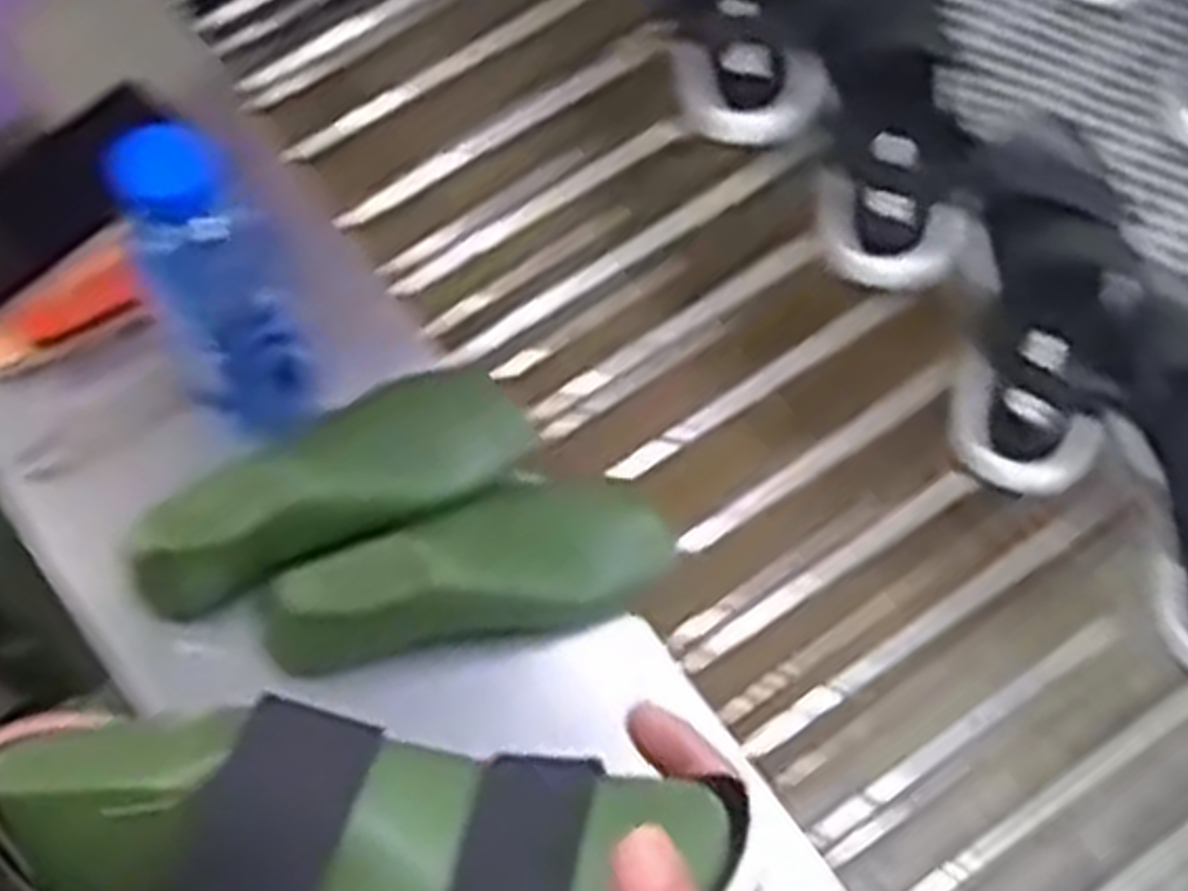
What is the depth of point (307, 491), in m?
0.817
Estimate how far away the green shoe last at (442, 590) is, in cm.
83.5
